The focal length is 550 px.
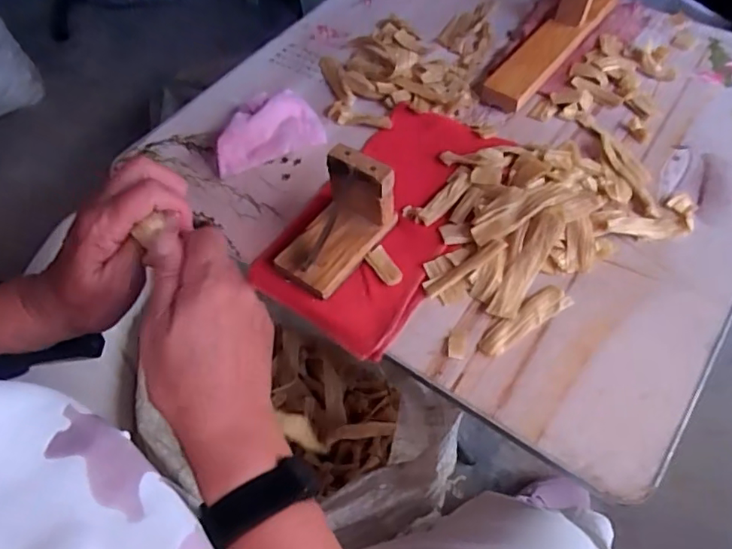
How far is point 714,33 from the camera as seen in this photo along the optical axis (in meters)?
0.694

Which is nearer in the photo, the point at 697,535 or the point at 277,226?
the point at 277,226

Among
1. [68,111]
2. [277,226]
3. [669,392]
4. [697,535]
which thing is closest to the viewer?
[669,392]

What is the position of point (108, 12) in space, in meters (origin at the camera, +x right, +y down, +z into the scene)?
(-0.714, -0.728, 1.526)

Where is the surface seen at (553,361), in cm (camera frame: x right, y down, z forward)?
(15.4, 7.1, 45.1)

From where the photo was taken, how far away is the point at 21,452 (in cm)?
26.3

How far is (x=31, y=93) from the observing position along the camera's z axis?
139.7 centimetres

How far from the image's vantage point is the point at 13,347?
1.173 feet

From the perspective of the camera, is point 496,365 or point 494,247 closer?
point 496,365

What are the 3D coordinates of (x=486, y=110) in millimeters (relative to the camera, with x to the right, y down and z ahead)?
(137, -187, 623)

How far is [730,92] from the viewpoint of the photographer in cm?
62.6

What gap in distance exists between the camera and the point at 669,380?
433 millimetres

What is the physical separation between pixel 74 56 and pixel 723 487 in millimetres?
1733

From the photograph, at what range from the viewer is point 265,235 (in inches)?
21.25

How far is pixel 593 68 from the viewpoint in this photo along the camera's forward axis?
0.644 m

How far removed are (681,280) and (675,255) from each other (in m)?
0.027

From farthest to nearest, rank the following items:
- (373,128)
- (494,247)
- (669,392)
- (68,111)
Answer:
(68,111) → (373,128) → (494,247) → (669,392)

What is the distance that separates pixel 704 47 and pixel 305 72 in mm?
493

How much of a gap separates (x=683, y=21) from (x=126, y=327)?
769mm

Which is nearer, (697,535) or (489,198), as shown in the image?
(489,198)

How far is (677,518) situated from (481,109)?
657 mm

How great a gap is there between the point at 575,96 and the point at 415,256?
0.927 feet

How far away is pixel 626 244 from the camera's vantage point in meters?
0.503
